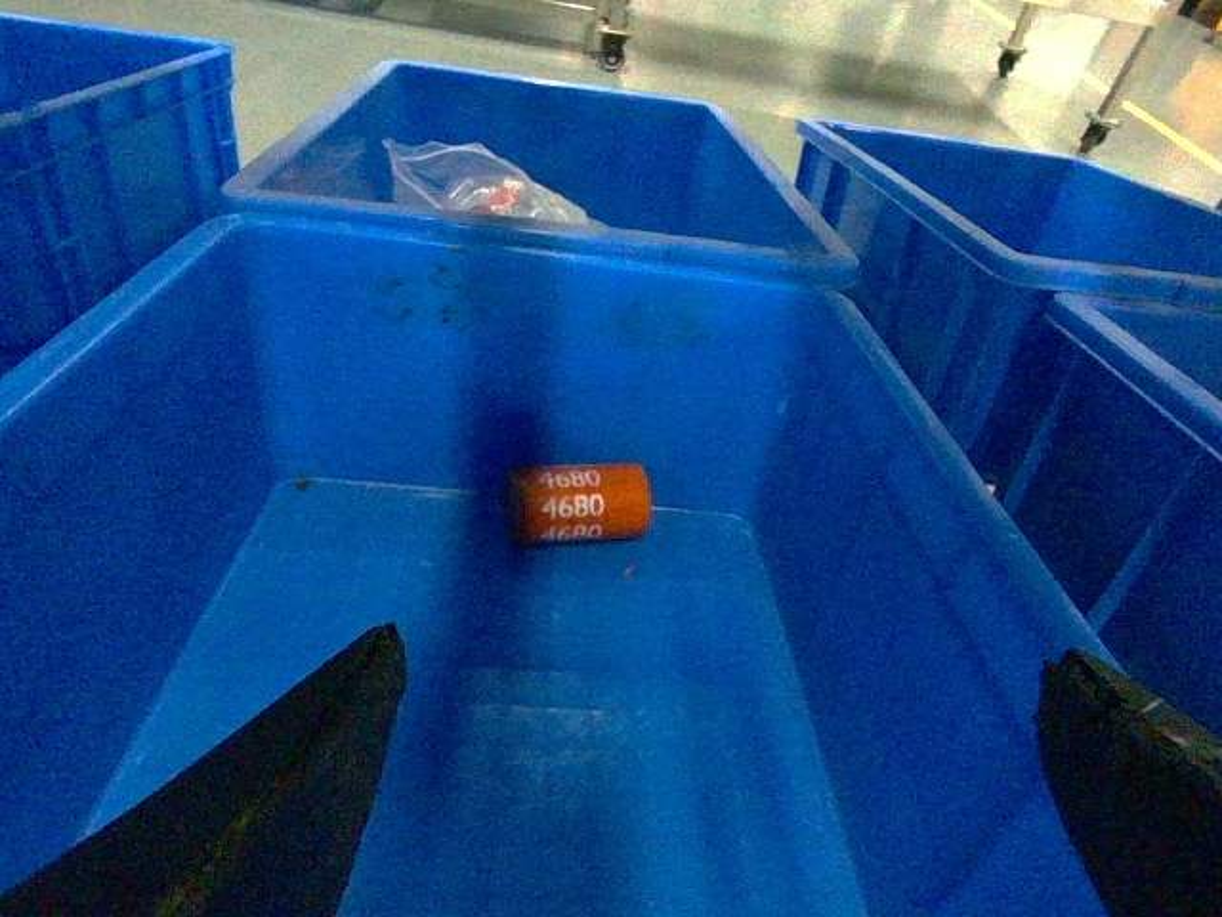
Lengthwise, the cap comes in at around 8.2 cm.
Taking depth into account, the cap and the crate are 22.7 cm apart.
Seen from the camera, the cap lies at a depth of 43.6 cm.
